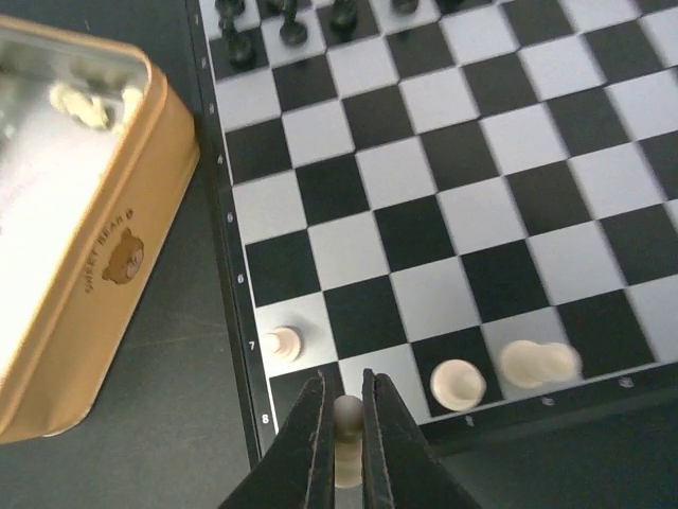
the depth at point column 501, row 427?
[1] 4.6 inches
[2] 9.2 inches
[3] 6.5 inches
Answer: 3
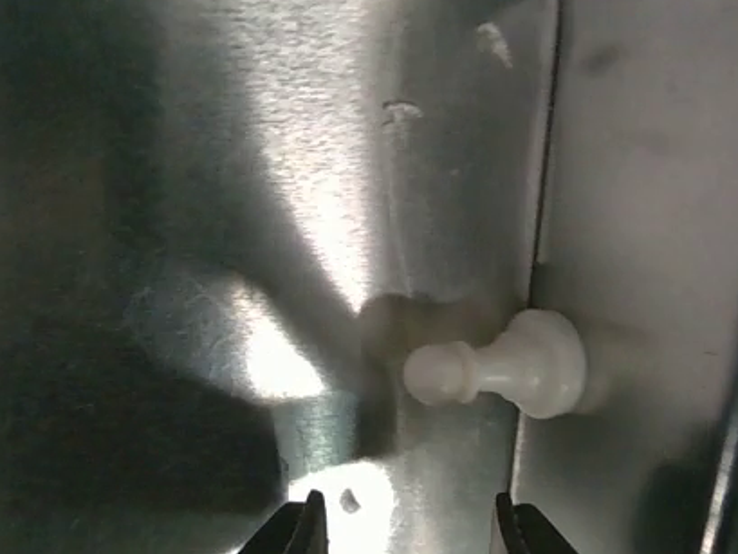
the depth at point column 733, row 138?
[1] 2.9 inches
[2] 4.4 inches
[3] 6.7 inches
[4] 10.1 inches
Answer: 1
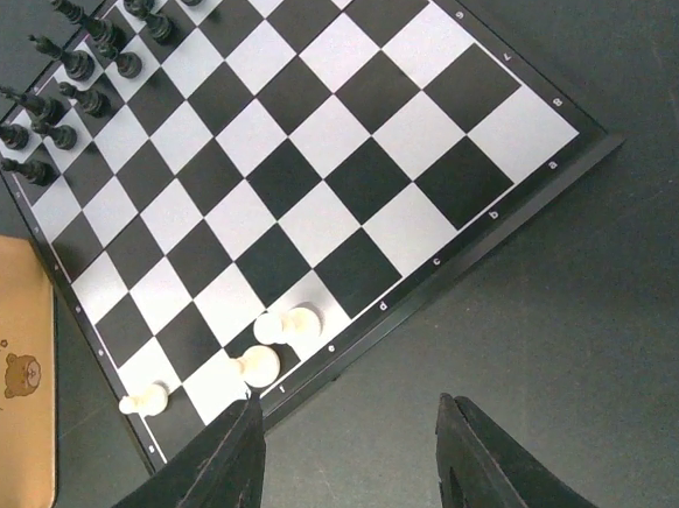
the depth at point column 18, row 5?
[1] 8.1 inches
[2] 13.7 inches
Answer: 2
